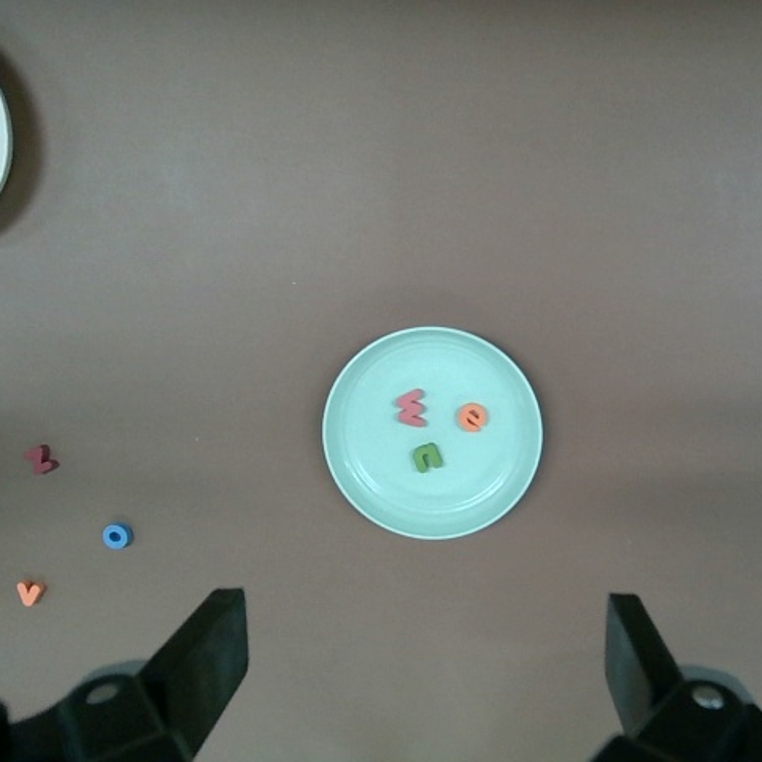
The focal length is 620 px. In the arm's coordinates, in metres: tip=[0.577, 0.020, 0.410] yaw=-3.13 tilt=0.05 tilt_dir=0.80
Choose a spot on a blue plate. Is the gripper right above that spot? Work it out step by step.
Blue plate: at (445, 491)
Where the gripper would land: (471, 381)
Offset right in the image ≈ -0.026 m
Offset up in the image ≈ -0.107 m
Image right, in the arm's axes = (cos(yaw), sin(yaw)) = (cos(-3.13), sin(-3.13)) = (-1.000, -0.012)
Image up, in the arm's axes = (-sin(yaw), cos(yaw)) = (0.012, -1.000)
Move = offset right × image right + offset up × image up = -0.026 × (-1.000, -0.012) + (-0.107) × (0.012, -1.000) = (0.025, 0.107) m
Target = tip + move = (0.577, 0.020) + (0.025, 0.107) = (0.602, 0.127) m
Distance to move = √(0.025² + 0.107²) = 0.110 m
Lined up (within 0.02 m)? 0.110 ≥ 0.02, so no
